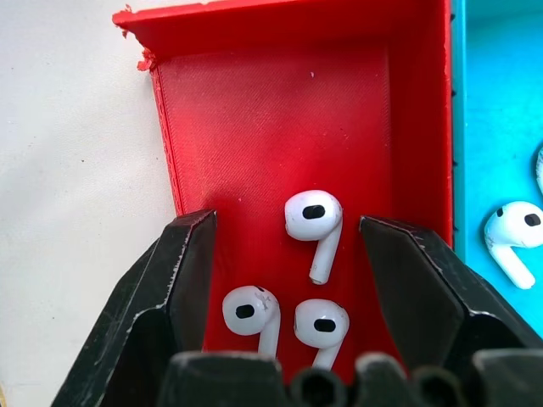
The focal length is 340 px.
Input: Give me the direct distance from the surface at 201,209 to the surface at 155,265.
Output: Just about 1.8 inches.
Input: The surface at 19,356 is how far from the surface at 443,83?
Output: That's roughly 7.0 inches.
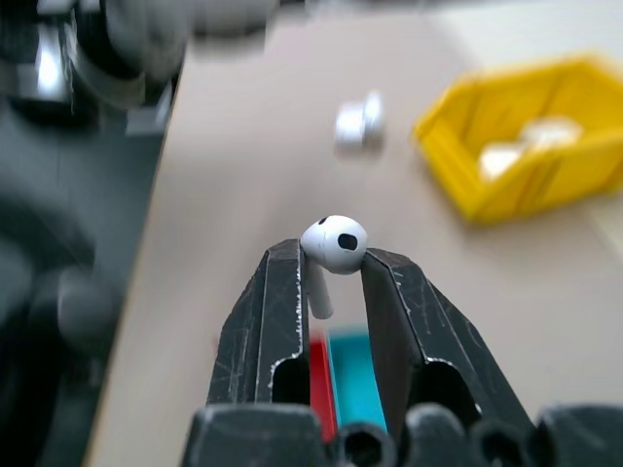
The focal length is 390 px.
Input: Give me the direct distance from the surface at 446,173 to the surface at 179,176.
Output: Just about 9.2 inches.
Input: The surface at 72,303 is how far from the surface at 282,287?
Output: That's roughly 15.0 inches.
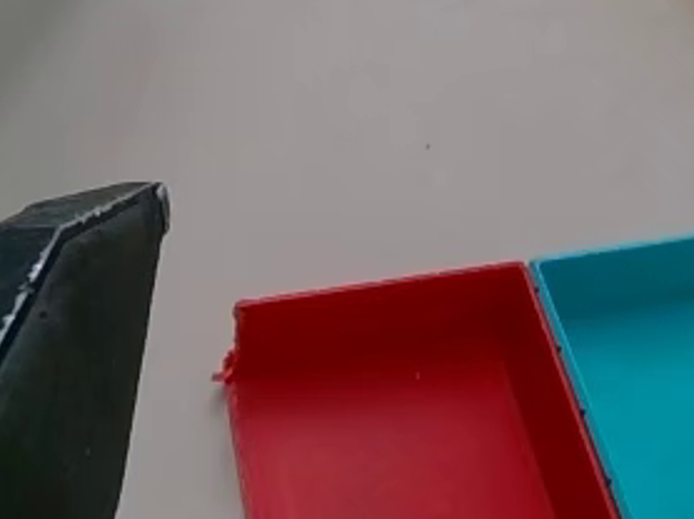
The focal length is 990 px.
Input: Give me the direct distance from the surface at 448,397 to the surface at 600,195.
Output: Just about 3.3 inches.
Input: The surface at 255,103 is how far from the surface at 318,437?
Output: That's roughly 4.2 inches.
